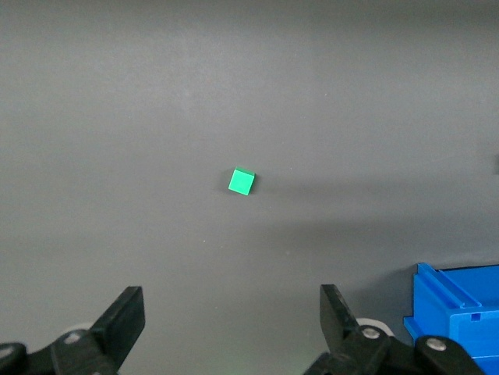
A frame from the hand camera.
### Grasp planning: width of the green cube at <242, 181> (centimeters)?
3.5 cm.

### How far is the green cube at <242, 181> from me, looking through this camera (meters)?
0.510 m.

